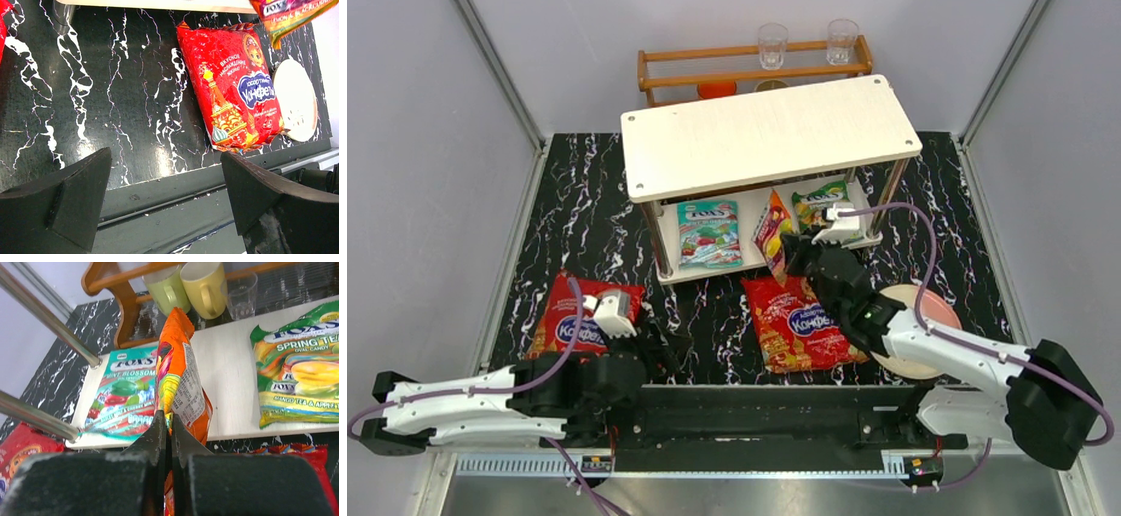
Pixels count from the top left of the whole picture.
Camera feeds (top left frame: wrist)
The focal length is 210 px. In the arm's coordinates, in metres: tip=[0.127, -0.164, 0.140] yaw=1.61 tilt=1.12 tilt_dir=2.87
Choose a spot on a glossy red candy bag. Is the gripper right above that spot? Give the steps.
Glossy red candy bag: at (233, 90)
Going straight down, the gripper lands at: (111, 158)
Gap right in the image ≈ 0.178 m
Gap up in the image ≈ 0.113 m
Image right, in the arm's axes = (cos(yaw), sin(yaw)) = (cos(1.61), sin(1.61)) = (-0.039, 0.999)
Image up, in the arm's axes = (-sin(yaw), cos(yaw)) = (-0.999, -0.039)
Move = gap right * image right + gap up * image up = 0.178 * (-0.039, 0.999) + 0.113 * (-0.999, -0.039) = (-0.120, 0.173) m
Goal = tip + move = (0.127, -0.164) + (-0.120, 0.173) = (0.007, 0.009) m
Length of the move = sqrt((-0.120)^2 + 0.173^2) = 0.211 m
Lined up (within 0.02 m)? 0.211 >= 0.02, so no
